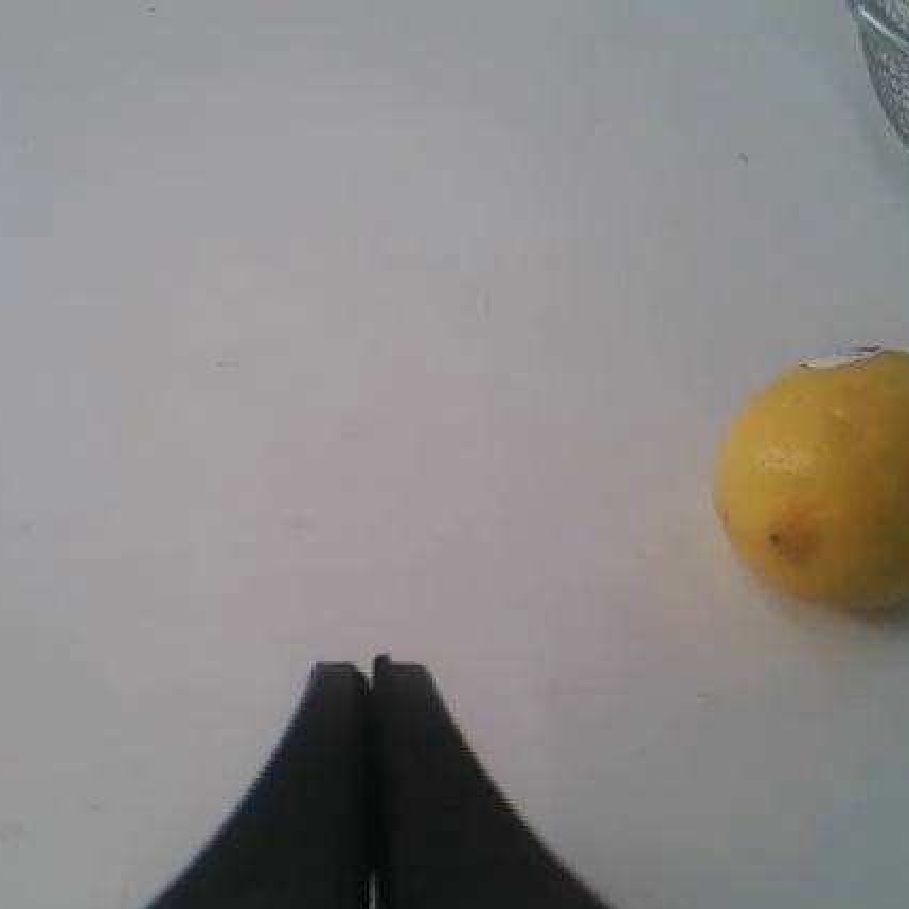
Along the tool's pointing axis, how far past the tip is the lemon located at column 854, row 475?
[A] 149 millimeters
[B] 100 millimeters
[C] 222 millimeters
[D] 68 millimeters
[B]
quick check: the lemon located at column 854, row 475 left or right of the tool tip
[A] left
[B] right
[B]
